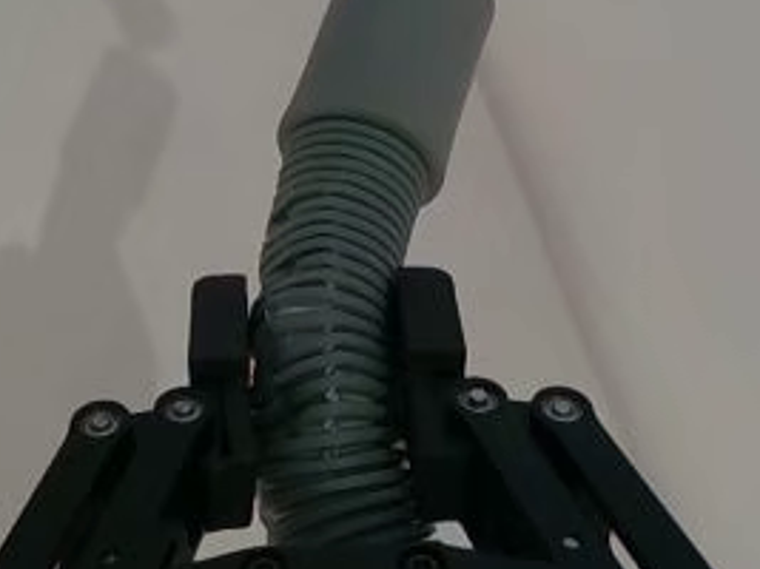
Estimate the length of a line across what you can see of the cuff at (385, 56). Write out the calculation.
True span ≈ 2.6 cm
Edge pixels: (320, 31), (468, 89)
Span in the image = sqrt((468 - 320)^2 + (89 - 31)^2) = 159 px
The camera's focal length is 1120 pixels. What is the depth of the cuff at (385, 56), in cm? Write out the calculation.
Distance = focal length * true span / span in the image = 1120 * 2.6 / 159 = 18.3 cm
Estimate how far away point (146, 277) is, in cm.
29.8
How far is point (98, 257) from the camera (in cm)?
29.2
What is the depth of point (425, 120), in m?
0.175
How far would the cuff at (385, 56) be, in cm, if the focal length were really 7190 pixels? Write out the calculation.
Distance = focal length * true span / span in the image = 7190 * 2.6 / 159 = 117.6 cm
